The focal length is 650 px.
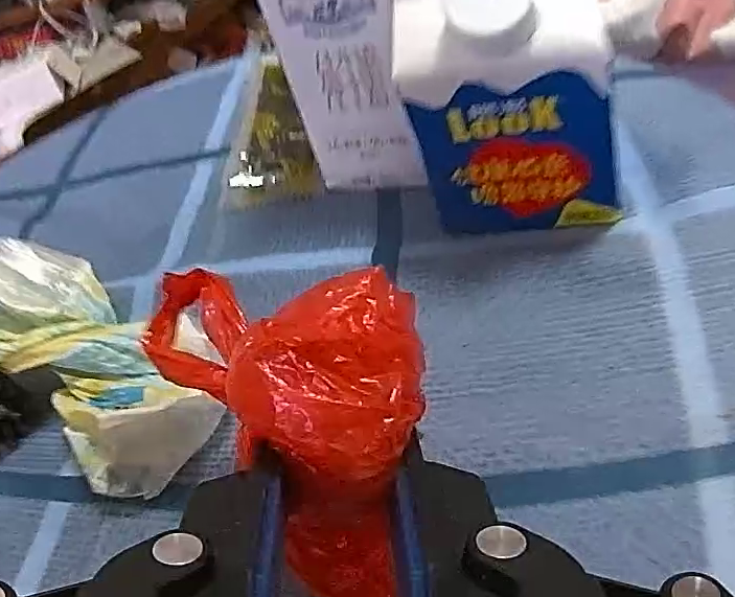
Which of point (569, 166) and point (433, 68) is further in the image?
point (569, 166)

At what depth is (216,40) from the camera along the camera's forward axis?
158.8cm

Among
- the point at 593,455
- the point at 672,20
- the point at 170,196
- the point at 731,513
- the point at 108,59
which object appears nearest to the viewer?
the point at 731,513

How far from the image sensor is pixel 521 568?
75 mm

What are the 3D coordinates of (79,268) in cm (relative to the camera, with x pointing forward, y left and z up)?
(24.6, 11.7, 1.2)

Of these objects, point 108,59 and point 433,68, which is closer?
point 433,68

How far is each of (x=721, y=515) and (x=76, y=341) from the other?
21.3cm

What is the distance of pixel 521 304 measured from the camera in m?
0.218

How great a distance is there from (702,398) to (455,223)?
118 millimetres

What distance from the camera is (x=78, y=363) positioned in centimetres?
21.5

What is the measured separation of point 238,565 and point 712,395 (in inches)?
5.85

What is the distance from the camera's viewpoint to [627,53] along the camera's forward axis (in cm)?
57.3

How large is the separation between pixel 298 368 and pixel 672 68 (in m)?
0.618

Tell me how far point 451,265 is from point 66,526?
16.8 centimetres

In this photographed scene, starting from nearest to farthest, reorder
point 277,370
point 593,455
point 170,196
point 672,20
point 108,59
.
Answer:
point 277,370, point 593,455, point 170,196, point 672,20, point 108,59

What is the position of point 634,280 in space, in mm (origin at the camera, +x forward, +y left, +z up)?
(209, -91, 5)

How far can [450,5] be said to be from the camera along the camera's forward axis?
0.185m

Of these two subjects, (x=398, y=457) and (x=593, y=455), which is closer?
(x=398, y=457)

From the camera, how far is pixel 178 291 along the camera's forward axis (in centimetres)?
15.9

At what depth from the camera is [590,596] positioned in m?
0.068

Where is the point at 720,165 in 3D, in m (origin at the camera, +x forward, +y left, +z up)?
(0.230, -0.144, 0.051)

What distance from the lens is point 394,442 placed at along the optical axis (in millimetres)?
99
